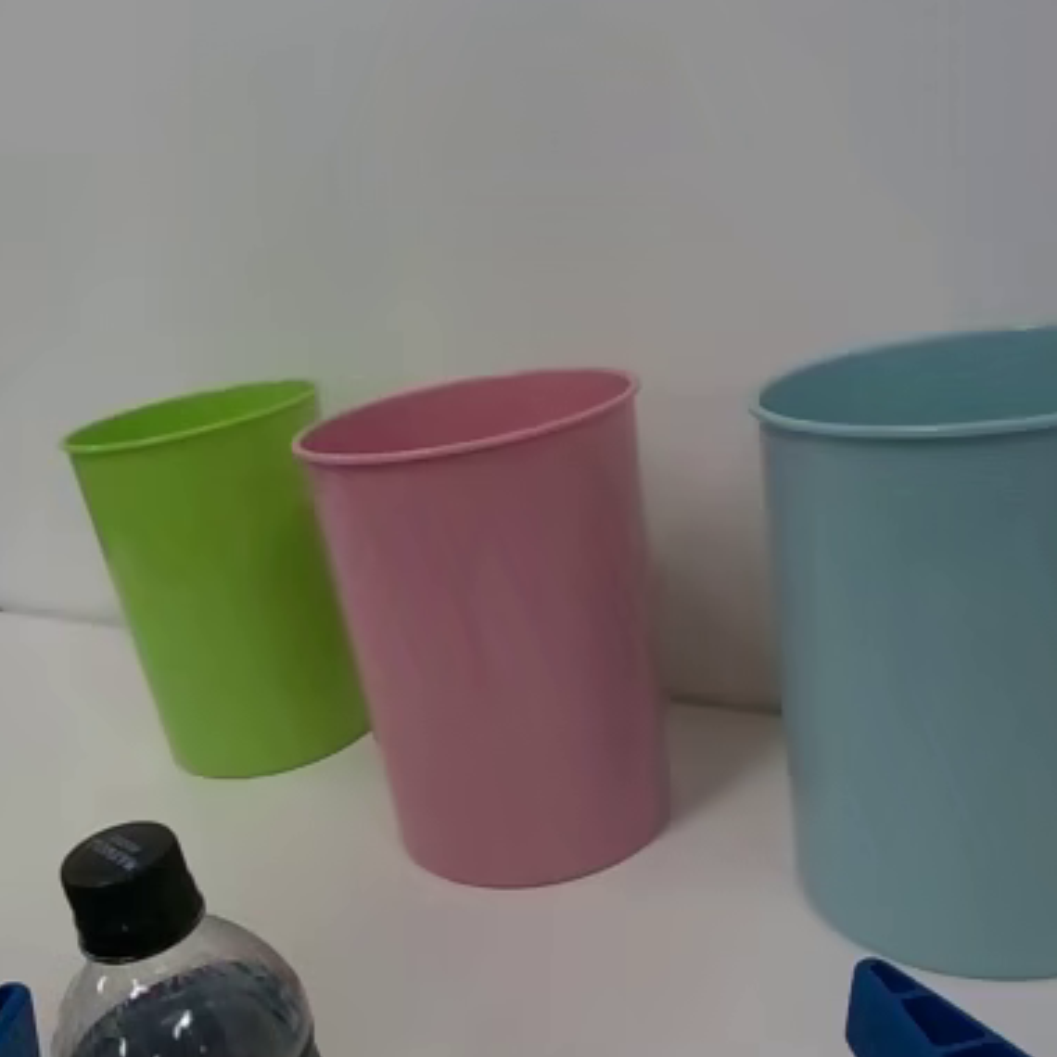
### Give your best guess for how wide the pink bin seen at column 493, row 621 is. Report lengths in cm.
14.1 centimeters

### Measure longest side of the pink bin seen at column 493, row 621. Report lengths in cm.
26.3 centimeters

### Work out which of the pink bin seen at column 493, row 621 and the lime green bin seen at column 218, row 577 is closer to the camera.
The pink bin

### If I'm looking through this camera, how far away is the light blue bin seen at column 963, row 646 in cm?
37.0 centimeters

